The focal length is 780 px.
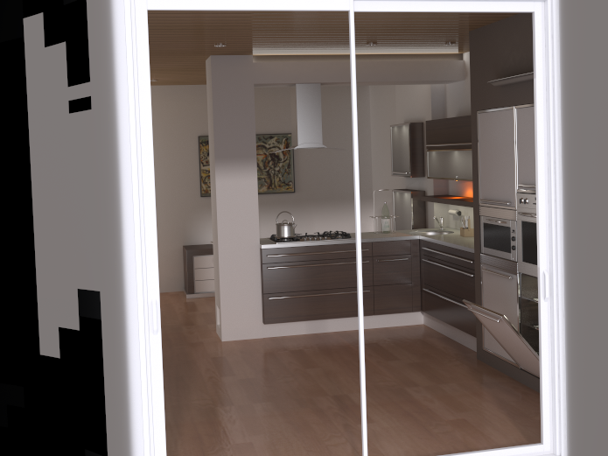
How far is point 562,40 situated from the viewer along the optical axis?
4195mm

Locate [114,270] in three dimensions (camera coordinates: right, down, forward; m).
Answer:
(-0.92, 0.21, 3.73)

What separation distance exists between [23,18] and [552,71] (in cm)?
275

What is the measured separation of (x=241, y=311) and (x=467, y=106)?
3020 millimetres

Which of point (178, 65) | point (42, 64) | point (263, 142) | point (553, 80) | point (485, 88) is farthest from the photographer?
point (263, 142)

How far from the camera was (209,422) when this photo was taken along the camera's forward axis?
520 centimetres

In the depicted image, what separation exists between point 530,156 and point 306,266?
8.60 feet

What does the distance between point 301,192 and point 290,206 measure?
23 centimetres

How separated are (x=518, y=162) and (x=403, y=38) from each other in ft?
5.24

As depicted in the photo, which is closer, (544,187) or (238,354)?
(544,187)

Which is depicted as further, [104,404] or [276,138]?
[276,138]

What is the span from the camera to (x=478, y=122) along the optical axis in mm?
6260

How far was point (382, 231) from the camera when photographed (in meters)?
8.01

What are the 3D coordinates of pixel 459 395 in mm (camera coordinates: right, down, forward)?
(1105, 1186, 5626)

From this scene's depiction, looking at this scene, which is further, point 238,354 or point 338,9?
point 238,354

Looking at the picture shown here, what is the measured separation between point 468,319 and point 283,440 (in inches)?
99.3

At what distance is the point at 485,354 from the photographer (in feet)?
21.0

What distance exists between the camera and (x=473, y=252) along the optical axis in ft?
21.6

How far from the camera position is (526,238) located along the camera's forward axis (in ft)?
18.6

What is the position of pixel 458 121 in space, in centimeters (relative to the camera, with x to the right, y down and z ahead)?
(144, -100, 725)

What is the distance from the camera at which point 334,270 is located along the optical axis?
297 inches

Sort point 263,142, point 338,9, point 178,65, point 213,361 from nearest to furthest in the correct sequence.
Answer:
point 338,9 → point 213,361 → point 178,65 → point 263,142

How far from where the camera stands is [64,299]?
3.69 m
